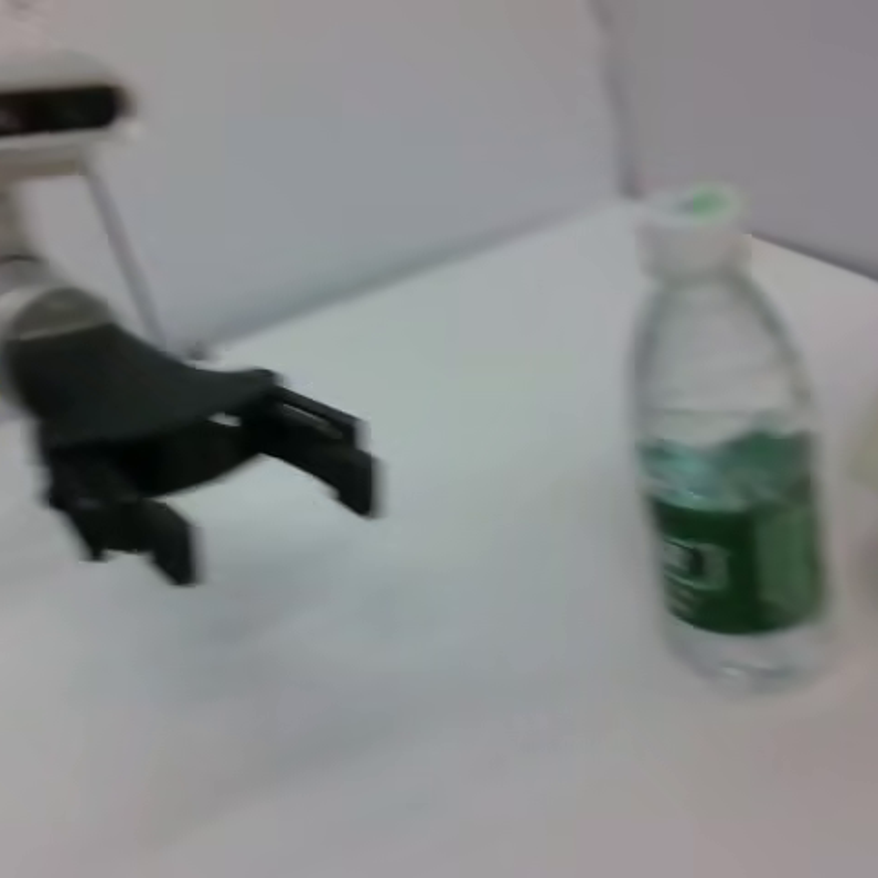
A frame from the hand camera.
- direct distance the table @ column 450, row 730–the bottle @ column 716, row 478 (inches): 5.6
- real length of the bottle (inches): 7.3
